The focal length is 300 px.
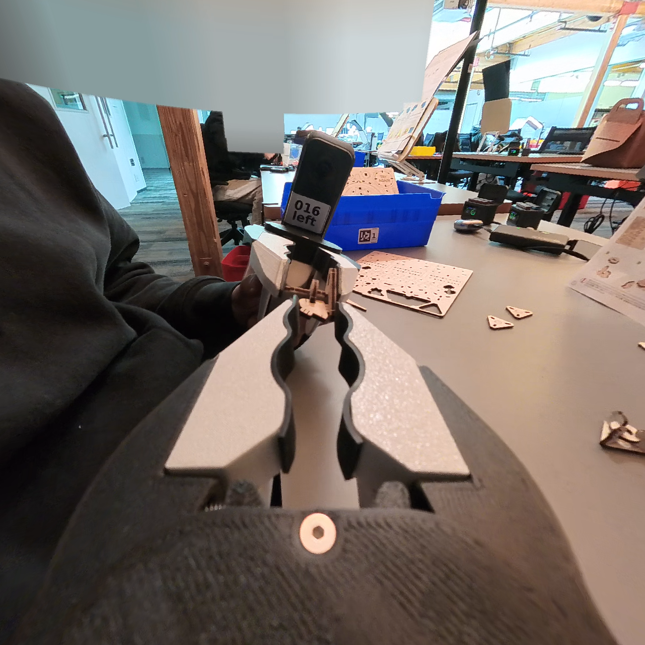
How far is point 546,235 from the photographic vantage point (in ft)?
1.958

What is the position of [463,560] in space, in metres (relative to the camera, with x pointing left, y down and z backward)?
(-0.022, 0.038, -0.046)

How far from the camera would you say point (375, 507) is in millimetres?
56

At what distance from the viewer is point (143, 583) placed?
43 mm

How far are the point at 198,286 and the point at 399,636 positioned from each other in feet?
1.043

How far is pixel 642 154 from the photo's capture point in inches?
66.66

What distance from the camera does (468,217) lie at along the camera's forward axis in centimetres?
80.2

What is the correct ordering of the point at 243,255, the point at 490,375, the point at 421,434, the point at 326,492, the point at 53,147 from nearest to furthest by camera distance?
the point at 421,434, the point at 326,492, the point at 53,147, the point at 490,375, the point at 243,255

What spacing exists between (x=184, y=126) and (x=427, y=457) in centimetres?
202.9

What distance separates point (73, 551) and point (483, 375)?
30.3 centimetres

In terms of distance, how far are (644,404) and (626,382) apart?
0.027 m

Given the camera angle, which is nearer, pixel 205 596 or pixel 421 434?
pixel 205 596

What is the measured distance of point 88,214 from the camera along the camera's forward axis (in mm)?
228

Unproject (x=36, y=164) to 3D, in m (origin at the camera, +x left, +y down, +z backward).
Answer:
(0.187, -0.103, -0.195)

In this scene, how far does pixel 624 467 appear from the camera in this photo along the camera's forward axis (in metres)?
0.201

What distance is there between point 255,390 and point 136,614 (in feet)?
0.158

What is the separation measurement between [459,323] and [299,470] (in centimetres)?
26.4

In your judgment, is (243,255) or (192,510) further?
(243,255)

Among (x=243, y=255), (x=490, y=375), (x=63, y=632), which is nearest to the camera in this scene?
(x=63, y=632)

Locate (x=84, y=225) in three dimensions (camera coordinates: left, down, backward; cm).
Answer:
(17.4, -7.1, -21.7)

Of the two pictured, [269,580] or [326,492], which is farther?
[326,492]

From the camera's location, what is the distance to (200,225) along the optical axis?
1.874 m

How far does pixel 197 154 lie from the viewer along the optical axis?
5.511ft
